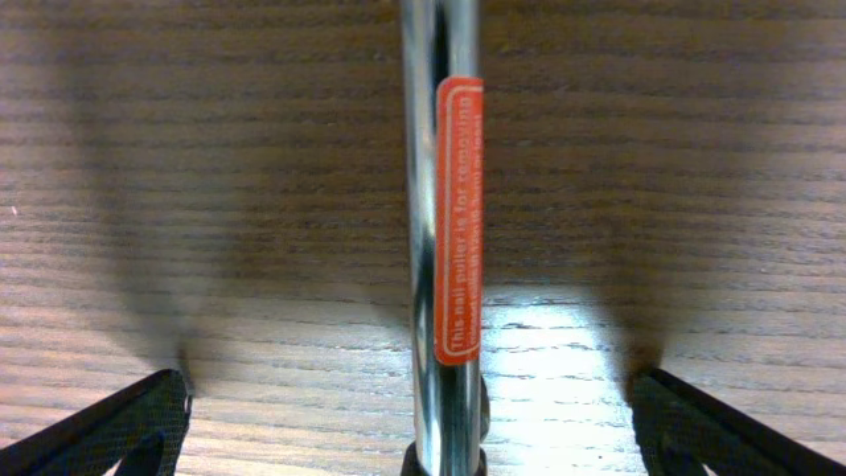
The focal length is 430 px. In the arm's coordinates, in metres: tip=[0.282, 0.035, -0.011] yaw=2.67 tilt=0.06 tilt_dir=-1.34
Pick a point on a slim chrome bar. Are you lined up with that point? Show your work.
Slim chrome bar: at (439, 394)
Spot straight below the gripper: (422, 382)
Gap right in the image ≈ 0.003 m
Gap up in the image ≈ 0.024 m (as if seen from straight overhead; perspective puts the point's pixel below the landing spot)
Image right, in the arm's axes = (cos(yaw), sin(yaw)) = (cos(2.67), sin(2.67)) = (-0.891, 0.454)
Image up, in the arm's axes = (-sin(yaw), cos(yaw)) = (-0.454, -0.891)
Move = gap right * image right + gap up * image up = 0.003 * (-0.891, 0.454) + 0.024 * (-0.454, -0.891) = (-0.014, -0.020) m
Goal = tip + move = (0.282, 0.035) + (-0.014, -0.020) = (0.268, 0.015) m
Distance to move = sqrt((-0.014)^2 + (-0.020)^2) = 0.024 m
Lined up (within 0.02 m)? 0.024 >= 0.02, so no
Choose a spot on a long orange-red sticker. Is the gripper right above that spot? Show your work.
Long orange-red sticker: at (459, 90)
Spot straight below the gripper: (422, 382)
Gap right in the image ≈ 0.004 m
Gap up in the image ≈ 0.064 m
Image right, in the arm's axes = (cos(yaw), sin(yaw)) = (cos(2.67), sin(2.67)) = (-0.891, 0.454)
Image up, in the arm's axes = (-sin(yaw), cos(yaw)) = (-0.454, -0.891)
Move = gap right * image right + gap up * image up = 0.004 * (-0.891, 0.454) + 0.064 * (-0.454, -0.891) = (-0.033, -0.055) m
Goal = tip + move = (0.282, 0.035) + (-0.033, -0.055) = (0.249, -0.020) m
Distance to move = sqrt((-0.033)^2 + (-0.055)^2) = 0.064 m
Lined up (within 0.02 m)? 0.064 >= 0.02, so no
